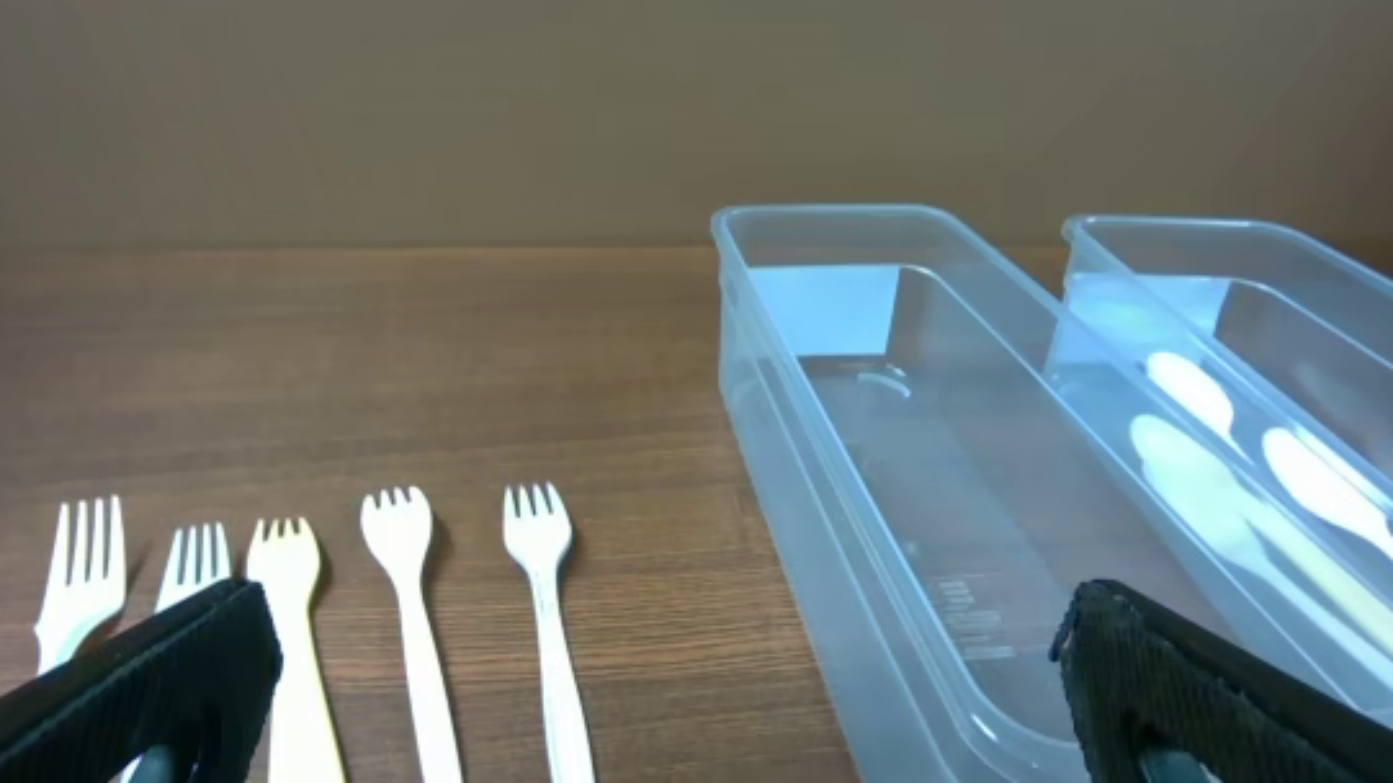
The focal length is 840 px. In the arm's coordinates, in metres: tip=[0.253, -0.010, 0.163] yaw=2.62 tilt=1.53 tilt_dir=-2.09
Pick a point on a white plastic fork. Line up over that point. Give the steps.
White plastic fork: pixel (88, 588)
Where the gripper would land: below the image
Offset right in the image ≈ -0.216 m
Offset up in the image ≈ 0.163 m
Image right, in the arm's axes = (cos(yaw), sin(yaw)) = (cos(2.62), sin(2.62)) = (-0.867, 0.498)
Image up, in the arm's axes = (-sin(yaw), cos(yaw)) = (-0.498, -0.867)
Move = offset right × image right + offset up × image up = -0.216 × (-0.867, 0.498) + 0.163 × (-0.498, -0.867) = (0.106, -0.249) m
Target = tip + move = (0.253, -0.010) + (0.106, -0.249) = (0.359, -0.259) m
Length of the move = √(0.106² + (-0.249)²) = 0.271 m
Lined up to begin with (within 0.02 m)? 0.271 ≥ 0.02, so no
